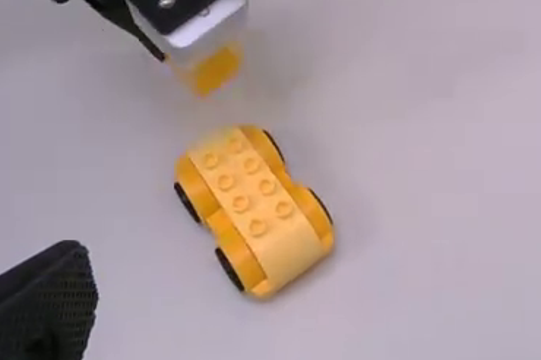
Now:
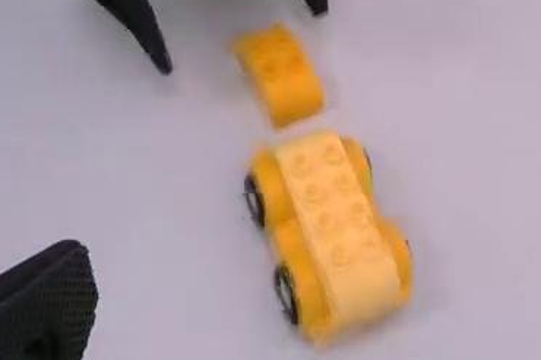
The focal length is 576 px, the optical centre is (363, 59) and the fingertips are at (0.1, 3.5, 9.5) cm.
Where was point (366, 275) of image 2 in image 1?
[283, 237]
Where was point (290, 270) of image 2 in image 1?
[222, 247]
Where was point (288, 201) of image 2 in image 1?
[211, 193]
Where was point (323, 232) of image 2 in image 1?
[239, 211]
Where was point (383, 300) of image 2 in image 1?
[306, 254]
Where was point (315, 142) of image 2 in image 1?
[219, 139]
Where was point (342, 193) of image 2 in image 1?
[251, 174]
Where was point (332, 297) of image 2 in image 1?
[261, 262]
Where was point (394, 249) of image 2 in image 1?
[304, 207]
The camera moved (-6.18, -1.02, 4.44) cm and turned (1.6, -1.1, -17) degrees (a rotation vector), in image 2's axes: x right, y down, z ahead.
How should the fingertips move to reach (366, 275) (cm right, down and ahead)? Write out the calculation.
In image 1: (283, 237)
Lens distortion: small
Without the rotation = (283, 237) rotated by (-1.6, 1.1, 17) degrees = (242, 224)
Parallax in x = 242 − 366 = -124 px
Pixels from centre = 242 − 363 = -121 px
Depth = (focal length × move right − pixels from centre × move ahead) ÷ parallax = (576 × (-6.18) − (-121) × 4.44) ÷ (-124) = (-3559.68 − (-537.24)) ÷ (-124) = -3022.44 ÷ (-124) = 24.4 cm
Right of the camera = (x − centre x) × depth ÷ focal length = (366 − 363) × 24.4 ÷ 576 = 0.1 cm
Down from the camera = (y − centre y) × depth ÷ focal length = (275 − 59) × 24.4 ÷ 576 = 9.1 cm
From the fingertips = (right, down, depth) − fingertips = (0.1, 9.1, 24.4) − (0.1, 3.5, 9.5) = (0.0, 5.6, 14.9) cm
Would the fingertips close on that exact spot? no
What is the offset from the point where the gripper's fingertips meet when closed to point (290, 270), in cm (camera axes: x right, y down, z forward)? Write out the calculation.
In image 1: (222, 247)
Lens distortion: small
Without the rotation = (222, 247) rotated by (-1.6, 1.1, 17) degrees = (181, 215)
Parallax in x = 181 − 290 = -109 px
Pixels from centre = 181 − 363 = -182 px
Depth = (focal length × move right − pixels from centre × move ahead) ÷ parallax = (576 × (-6.18) − (-182) × 4.44) ÷ (-109) = (-3559.68 − (-808.08)) ÷ (-109) = -2751.6 ÷ (-109) = 25.2 cm
Right of the camera = (x − centre x) × depth ÷ focal length = (290 − 363) × 25.2 ÷ 576 = -3.2 cm
Down from the camera = (y − centre y) × depth ÷ focal length = (270 − 59) × 25.2 ÷ 576 = 9.2 cm
From the fingertips = (right, down, depth) − fingertips = (-3.2, 9.2, 25.2) − (0.1, 3.5, 9.5) = (-3.3, 5.7, 15.7) cm
Would the fingertips close on that exact spot? no
